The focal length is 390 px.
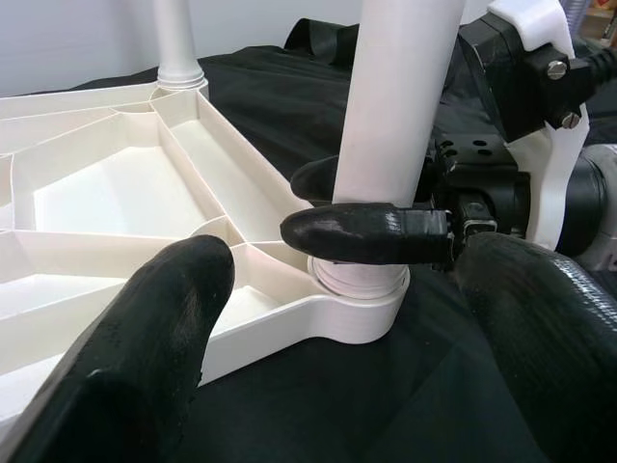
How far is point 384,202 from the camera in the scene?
0.17 metres

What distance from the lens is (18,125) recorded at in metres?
0.31

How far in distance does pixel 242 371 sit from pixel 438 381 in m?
0.10

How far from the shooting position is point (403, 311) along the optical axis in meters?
0.23

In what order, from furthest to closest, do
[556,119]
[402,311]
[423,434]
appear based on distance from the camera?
[402,311] → [423,434] → [556,119]

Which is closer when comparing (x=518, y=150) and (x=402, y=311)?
(x=518, y=150)

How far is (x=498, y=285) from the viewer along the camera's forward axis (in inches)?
3.18

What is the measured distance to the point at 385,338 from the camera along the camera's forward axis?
0.718 ft

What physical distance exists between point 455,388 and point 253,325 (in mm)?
105

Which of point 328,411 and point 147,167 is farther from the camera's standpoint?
point 147,167

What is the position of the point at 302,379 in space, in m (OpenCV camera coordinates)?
(-0.005, 0.074, 0.199)

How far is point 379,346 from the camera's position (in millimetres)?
214

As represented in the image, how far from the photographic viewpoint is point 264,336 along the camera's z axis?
0.20 m

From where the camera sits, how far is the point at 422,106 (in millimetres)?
155

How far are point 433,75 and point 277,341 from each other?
0.14 m

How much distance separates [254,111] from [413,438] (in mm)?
357

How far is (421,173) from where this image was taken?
19.5cm

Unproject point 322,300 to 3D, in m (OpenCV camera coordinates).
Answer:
(0.005, 0.035, 0.204)

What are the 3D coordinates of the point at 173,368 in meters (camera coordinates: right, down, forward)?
(-0.024, 0.023, 0.067)

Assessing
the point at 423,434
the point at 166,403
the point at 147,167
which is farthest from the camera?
the point at 147,167

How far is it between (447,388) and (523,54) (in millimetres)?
151

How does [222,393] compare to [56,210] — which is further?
[56,210]

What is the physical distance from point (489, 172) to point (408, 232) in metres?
0.04
